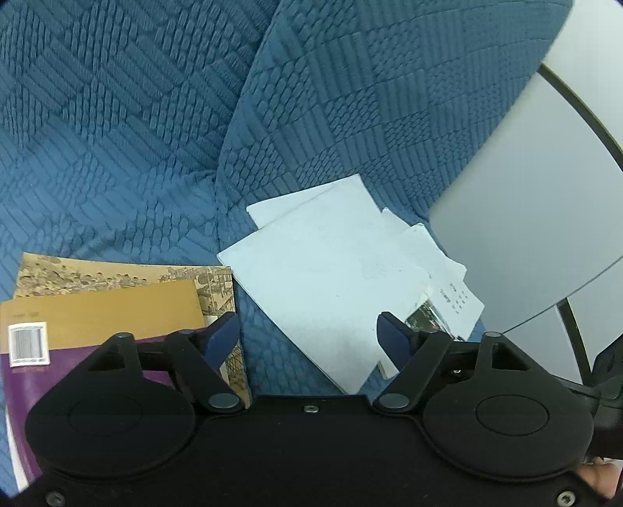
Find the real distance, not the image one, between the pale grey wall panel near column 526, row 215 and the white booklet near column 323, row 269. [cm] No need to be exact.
About 39 cm
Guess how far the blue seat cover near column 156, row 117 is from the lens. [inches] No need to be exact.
About 9 in
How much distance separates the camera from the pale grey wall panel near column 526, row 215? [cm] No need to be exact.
About 40 cm
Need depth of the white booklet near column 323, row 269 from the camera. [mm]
About 305 mm
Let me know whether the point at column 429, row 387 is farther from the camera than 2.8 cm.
Yes
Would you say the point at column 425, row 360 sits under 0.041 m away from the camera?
No
